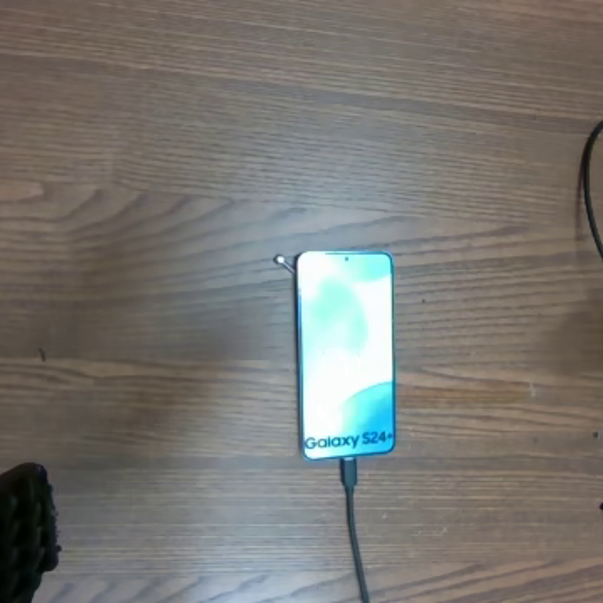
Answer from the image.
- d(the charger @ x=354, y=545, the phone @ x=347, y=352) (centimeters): 15
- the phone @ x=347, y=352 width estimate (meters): 0.07
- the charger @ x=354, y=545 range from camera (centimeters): 43
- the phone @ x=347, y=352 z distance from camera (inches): 16
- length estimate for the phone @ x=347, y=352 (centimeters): 16
